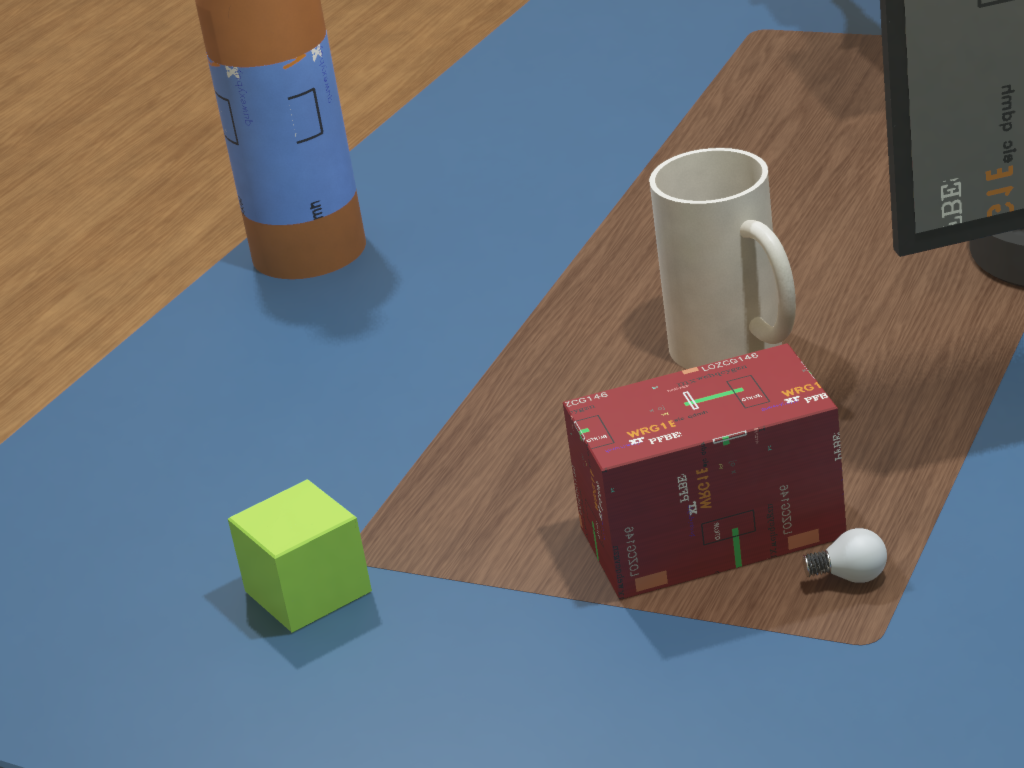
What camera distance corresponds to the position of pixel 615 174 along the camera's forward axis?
1575mm

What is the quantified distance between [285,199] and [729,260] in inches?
12.61

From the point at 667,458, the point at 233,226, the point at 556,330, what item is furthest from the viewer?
the point at 233,226

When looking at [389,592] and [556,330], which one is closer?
[389,592]

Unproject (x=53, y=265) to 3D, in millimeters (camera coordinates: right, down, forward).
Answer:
(-712, -184, 3636)

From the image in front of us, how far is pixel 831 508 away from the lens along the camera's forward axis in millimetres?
1184

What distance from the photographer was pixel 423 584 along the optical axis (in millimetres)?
1212

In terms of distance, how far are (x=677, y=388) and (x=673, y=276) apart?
150 mm

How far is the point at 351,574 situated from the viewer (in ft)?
3.933

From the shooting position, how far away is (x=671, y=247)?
4.309 ft

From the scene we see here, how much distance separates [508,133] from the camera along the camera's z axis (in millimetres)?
1651

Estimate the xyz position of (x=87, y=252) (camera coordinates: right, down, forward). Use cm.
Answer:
(-66.3, -20.5, 365.8)

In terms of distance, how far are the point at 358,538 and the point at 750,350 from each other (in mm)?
277

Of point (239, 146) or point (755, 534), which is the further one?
point (239, 146)

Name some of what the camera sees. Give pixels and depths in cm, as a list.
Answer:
- box (706, 469): 115.1 cm
- mug (719, 257): 130.3 cm

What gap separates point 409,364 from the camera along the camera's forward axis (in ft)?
4.596

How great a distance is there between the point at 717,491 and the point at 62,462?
1.359 ft

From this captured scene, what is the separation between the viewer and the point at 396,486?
129.2 centimetres
